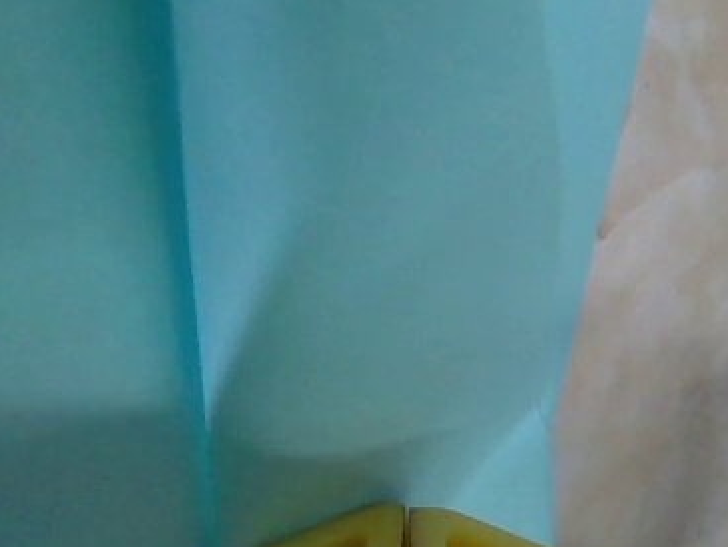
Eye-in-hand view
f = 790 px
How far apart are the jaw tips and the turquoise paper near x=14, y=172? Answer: 6.2 cm
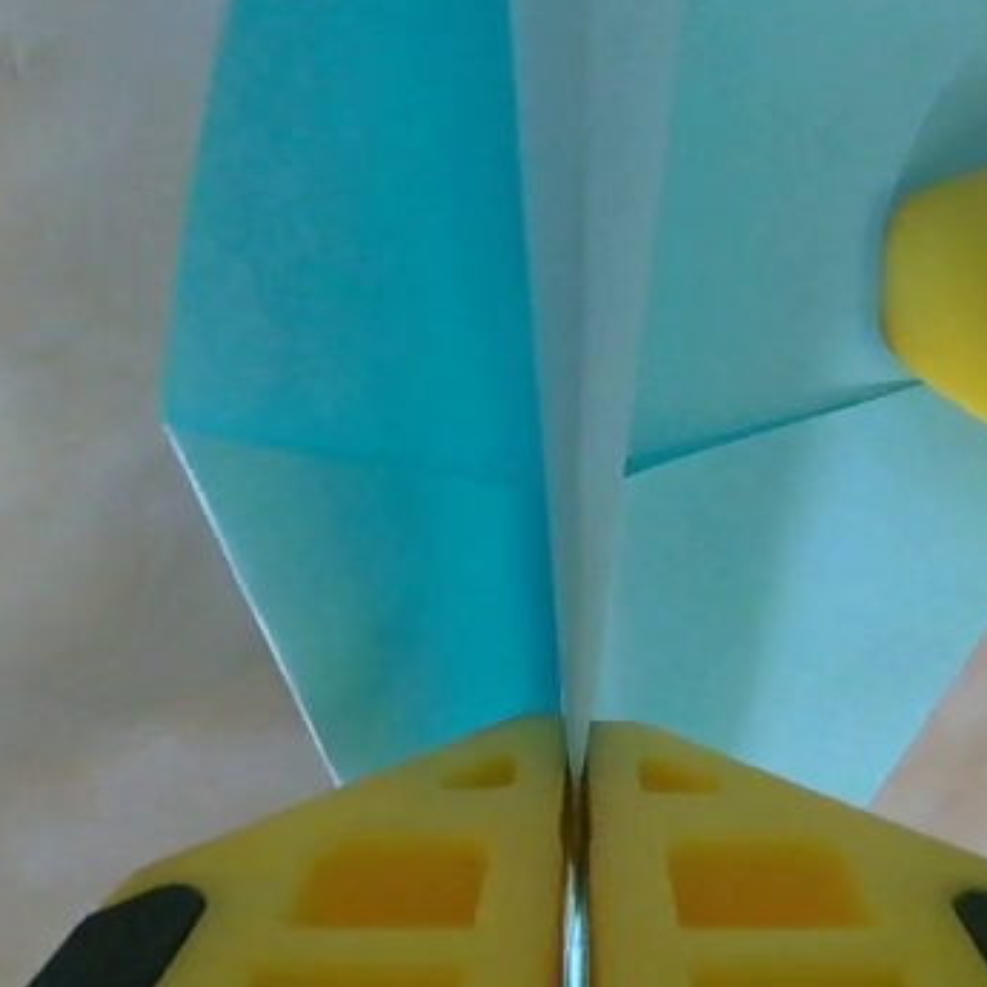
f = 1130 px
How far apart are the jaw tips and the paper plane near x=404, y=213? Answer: 5.3 cm
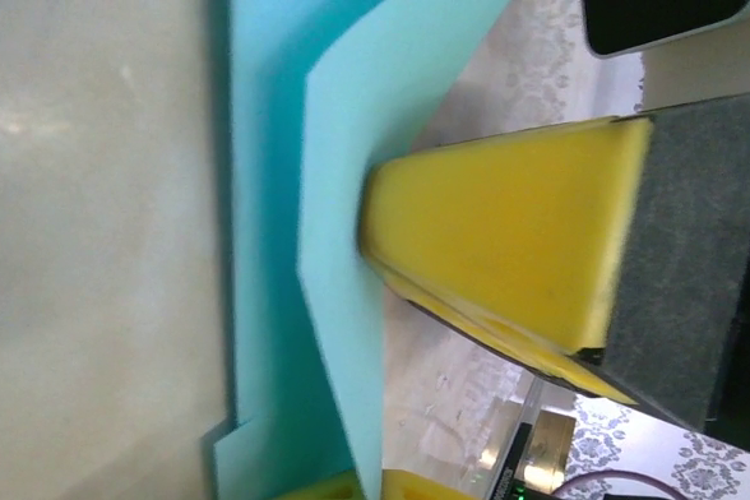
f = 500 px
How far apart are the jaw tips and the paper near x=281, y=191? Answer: 5.9 cm
